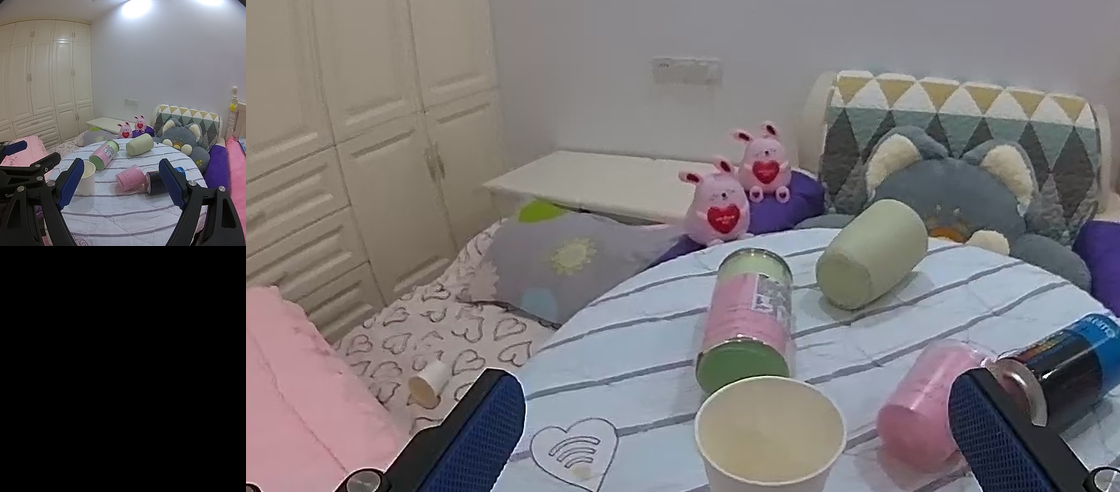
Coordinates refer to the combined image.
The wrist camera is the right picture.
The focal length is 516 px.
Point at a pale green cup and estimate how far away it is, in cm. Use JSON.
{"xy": [871, 265], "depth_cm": 44.5}
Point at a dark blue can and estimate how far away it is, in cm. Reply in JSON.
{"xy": [1071, 374], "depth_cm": 27.7}
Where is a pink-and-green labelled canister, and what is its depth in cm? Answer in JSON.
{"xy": [750, 332], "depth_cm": 34.3}
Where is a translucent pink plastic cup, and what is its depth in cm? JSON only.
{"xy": [925, 415], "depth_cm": 27.6}
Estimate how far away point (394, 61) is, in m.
1.506
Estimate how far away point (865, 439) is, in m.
0.320
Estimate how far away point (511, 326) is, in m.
1.178
